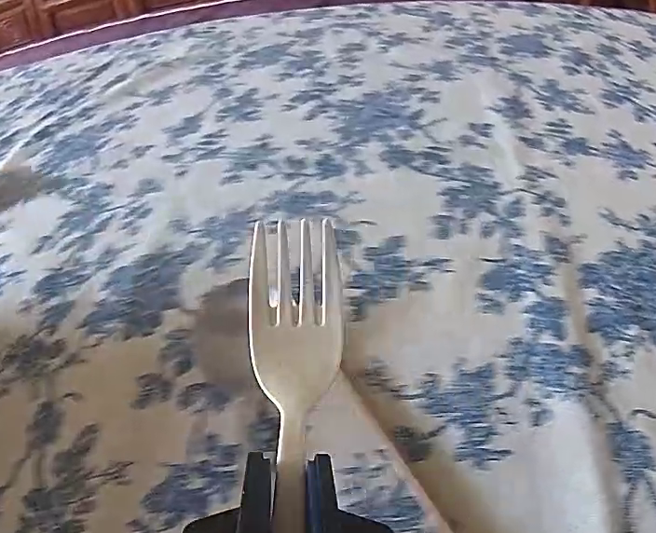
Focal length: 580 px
less depth (the cream plastic fork at <296, 320> vs point <451, 208>) - the cream plastic fork at <296, 320>
point <179, 297> vs point <164, 463> closest - point <164, 463>
dist the cream plastic fork at <296, 320> to point <399, 461> - 69 mm
distance between point <490, 372> and point <194, 421> - 115 mm
point <194, 421> camera range - 209 mm
